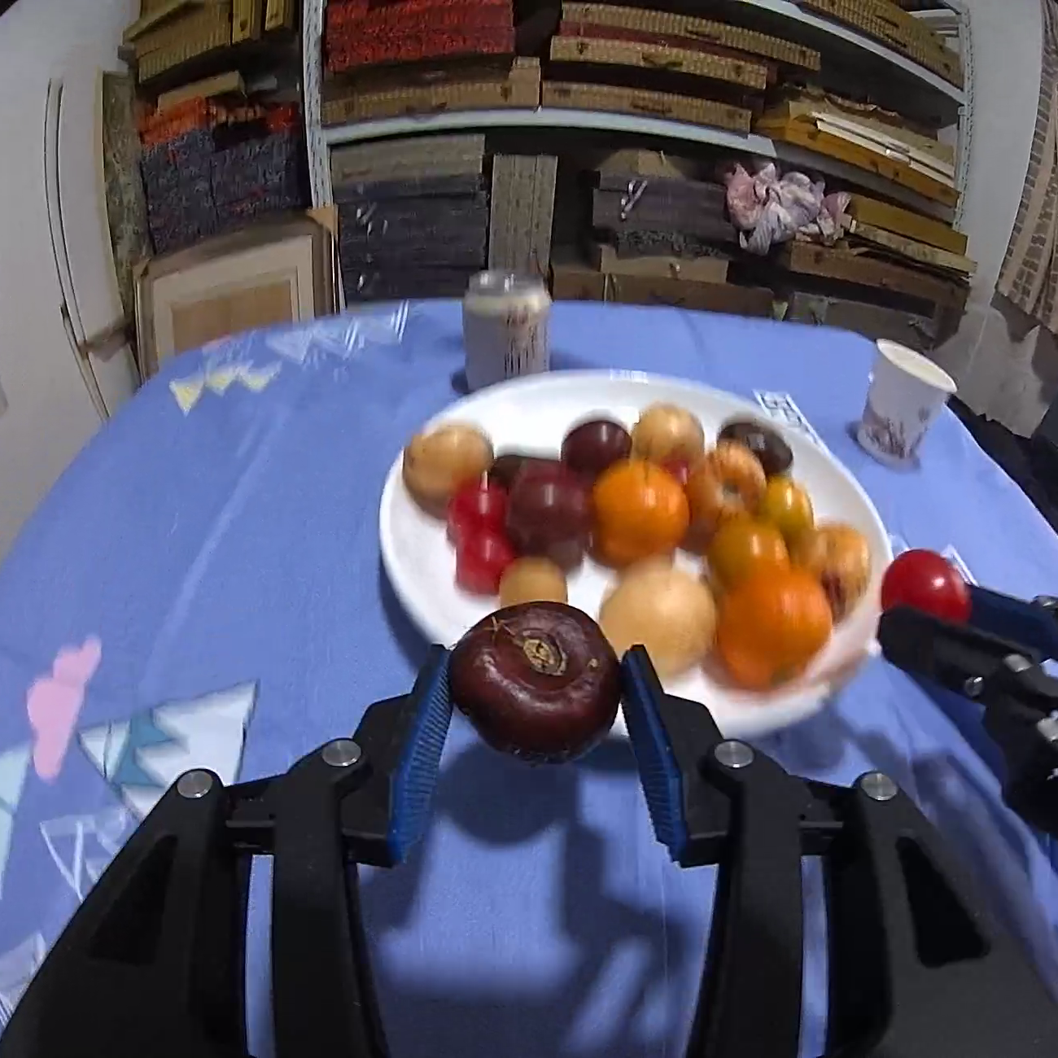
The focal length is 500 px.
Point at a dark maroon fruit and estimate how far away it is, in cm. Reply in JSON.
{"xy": [534, 692], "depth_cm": 10.4}
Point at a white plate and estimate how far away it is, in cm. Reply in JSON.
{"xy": [421, 570], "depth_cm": 20.3}
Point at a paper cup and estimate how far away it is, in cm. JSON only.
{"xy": [906, 406], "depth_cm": 28.6}
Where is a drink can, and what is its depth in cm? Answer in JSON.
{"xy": [507, 338], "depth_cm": 32.8}
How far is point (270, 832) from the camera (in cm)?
6.3
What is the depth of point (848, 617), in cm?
19.0
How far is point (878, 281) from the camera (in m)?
1.005
